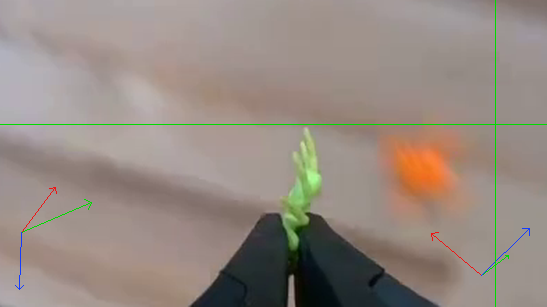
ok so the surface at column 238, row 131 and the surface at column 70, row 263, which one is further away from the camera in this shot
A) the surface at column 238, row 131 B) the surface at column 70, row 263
B
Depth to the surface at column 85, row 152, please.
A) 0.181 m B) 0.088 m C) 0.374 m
A
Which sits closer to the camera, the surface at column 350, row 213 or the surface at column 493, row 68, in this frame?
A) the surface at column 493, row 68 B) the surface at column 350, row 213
A
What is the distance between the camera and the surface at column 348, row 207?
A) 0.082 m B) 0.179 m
B
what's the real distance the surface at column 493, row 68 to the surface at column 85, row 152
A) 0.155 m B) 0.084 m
A
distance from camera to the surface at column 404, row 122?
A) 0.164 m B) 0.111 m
A
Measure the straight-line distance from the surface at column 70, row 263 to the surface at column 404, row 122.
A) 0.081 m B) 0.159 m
B
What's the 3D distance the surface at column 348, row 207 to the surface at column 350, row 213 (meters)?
0.003 m.
